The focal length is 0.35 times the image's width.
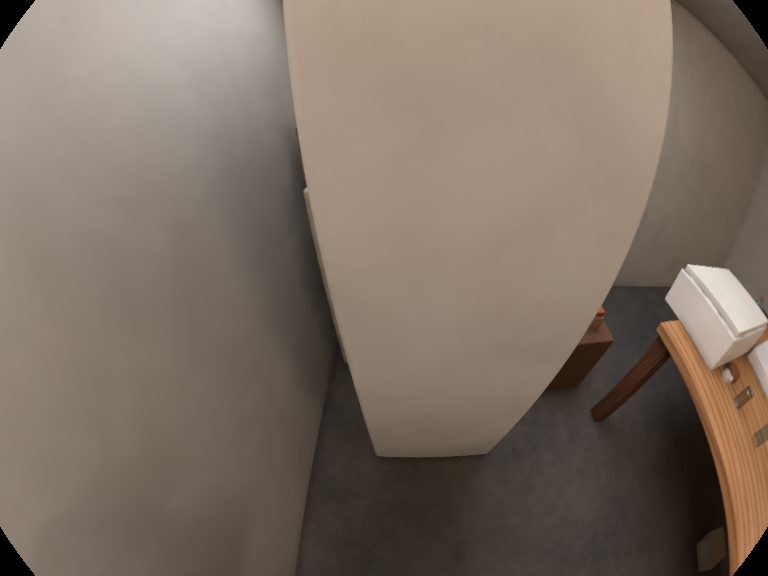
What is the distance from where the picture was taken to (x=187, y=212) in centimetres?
44.3

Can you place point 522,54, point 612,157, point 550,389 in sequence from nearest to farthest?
point 522,54 < point 612,157 < point 550,389

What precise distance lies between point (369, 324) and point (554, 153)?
0.408 meters

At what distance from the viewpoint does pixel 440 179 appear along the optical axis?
1.032ft

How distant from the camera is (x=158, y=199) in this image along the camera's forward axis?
358mm

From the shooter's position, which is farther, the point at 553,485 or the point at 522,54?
the point at 553,485

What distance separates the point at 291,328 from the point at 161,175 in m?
0.746

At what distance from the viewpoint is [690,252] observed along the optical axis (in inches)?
60.20

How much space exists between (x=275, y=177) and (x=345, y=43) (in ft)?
2.330

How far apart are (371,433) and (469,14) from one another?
110.3 cm

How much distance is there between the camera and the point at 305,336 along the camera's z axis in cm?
115.2

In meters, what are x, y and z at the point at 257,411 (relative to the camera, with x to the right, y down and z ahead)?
(-0.382, 0.373, 0.704)

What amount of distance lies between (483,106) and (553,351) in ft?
1.726

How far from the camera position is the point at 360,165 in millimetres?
310

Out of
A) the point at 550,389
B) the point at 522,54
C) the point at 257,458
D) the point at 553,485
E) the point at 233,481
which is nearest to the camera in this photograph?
the point at 522,54

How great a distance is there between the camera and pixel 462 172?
0.306 meters

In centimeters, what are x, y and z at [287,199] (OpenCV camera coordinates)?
(-36.2, -33.2, 94.2)

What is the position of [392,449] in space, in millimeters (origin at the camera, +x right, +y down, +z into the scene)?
(36, 691, 1027)

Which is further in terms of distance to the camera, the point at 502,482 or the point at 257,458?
the point at 502,482

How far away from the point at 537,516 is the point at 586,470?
368 millimetres

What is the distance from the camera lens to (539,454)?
1036 mm

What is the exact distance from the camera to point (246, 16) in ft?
1.431
